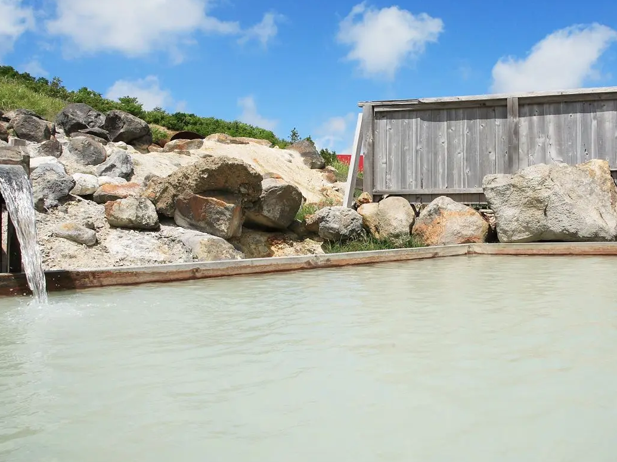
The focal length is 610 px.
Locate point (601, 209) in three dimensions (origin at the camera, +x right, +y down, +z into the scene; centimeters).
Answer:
(401, -30, 797)

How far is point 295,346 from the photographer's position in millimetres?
2980

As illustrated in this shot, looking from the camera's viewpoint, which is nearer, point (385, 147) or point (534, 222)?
point (534, 222)

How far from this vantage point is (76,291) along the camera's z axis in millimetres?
5276

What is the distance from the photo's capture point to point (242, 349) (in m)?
2.95

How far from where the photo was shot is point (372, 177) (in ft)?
34.1

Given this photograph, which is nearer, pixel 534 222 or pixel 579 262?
pixel 579 262

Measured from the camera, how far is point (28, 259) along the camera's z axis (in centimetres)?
494

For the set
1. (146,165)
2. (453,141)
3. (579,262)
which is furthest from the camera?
(146,165)

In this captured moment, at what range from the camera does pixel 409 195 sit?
1013 cm

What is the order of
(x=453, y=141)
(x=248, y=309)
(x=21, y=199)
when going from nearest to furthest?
(x=248, y=309) → (x=21, y=199) → (x=453, y=141)

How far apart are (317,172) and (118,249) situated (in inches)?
337

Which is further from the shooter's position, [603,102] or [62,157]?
[62,157]

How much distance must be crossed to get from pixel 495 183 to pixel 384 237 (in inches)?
71.7

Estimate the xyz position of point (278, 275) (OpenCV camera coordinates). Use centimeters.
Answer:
(-27, 44, 607)

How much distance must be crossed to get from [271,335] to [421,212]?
21.2 feet

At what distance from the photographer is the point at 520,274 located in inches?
223

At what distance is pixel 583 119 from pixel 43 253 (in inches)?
300

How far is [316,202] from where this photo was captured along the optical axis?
1256 centimetres

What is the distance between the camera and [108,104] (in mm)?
17650

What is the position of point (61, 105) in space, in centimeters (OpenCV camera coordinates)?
(-609, -314, 1621)

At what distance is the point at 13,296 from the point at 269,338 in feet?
9.29

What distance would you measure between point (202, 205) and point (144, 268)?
2587mm
